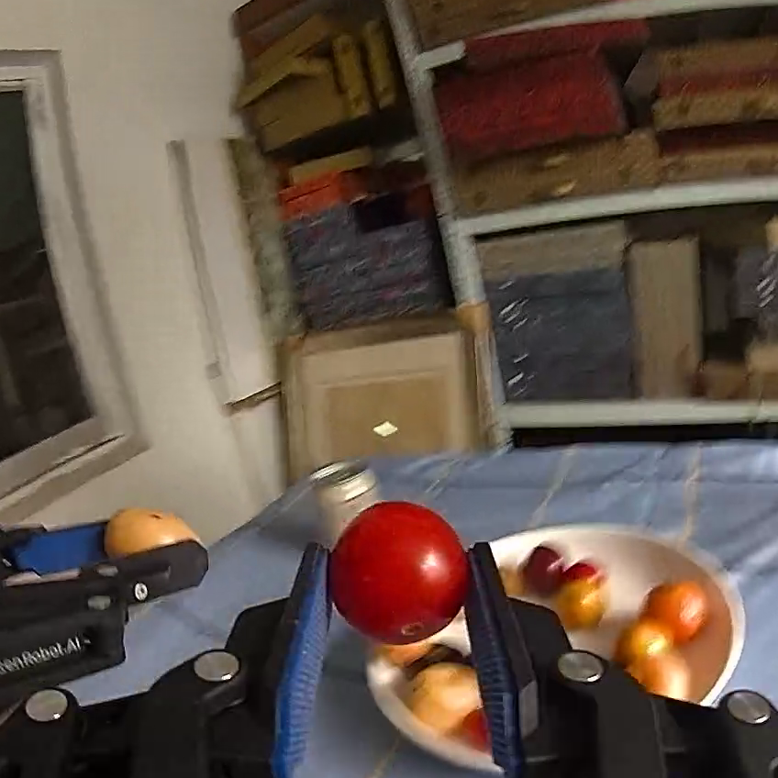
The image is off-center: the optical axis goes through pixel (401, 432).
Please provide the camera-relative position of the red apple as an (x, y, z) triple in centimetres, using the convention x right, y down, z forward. (0.1, 3.0, 11.0)
